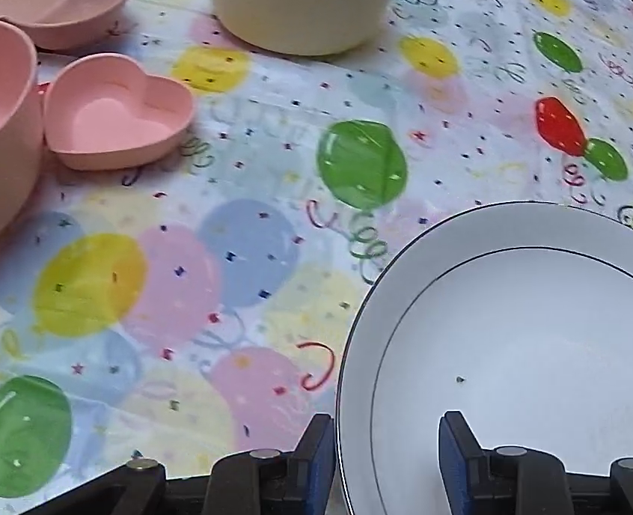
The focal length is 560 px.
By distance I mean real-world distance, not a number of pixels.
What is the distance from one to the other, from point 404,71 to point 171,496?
0.276 meters

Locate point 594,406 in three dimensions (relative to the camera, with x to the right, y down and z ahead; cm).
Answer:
(10.3, 5.5, 18.5)

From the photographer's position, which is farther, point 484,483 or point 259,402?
point 259,402

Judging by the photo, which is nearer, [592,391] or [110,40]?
[592,391]

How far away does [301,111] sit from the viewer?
0.273 meters

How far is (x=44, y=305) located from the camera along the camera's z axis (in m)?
0.194

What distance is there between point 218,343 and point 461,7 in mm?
317

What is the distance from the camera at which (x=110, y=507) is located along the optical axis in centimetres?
8.5

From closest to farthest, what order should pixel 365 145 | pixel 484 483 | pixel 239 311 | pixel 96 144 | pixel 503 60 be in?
1. pixel 484 483
2. pixel 239 311
3. pixel 96 144
4. pixel 365 145
5. pixel 503 60

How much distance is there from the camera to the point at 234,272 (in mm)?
218

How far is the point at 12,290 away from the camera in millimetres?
195

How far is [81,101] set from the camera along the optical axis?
250 mm

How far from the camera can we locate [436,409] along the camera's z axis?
0.172m

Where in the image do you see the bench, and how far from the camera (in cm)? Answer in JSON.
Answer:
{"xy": [245, 212], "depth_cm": 23.5}

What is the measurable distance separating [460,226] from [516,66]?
210mm

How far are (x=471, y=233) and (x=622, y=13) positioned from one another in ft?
1.438

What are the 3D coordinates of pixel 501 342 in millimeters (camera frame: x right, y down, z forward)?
(66, 30, 192)

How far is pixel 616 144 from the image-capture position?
0.321 meters
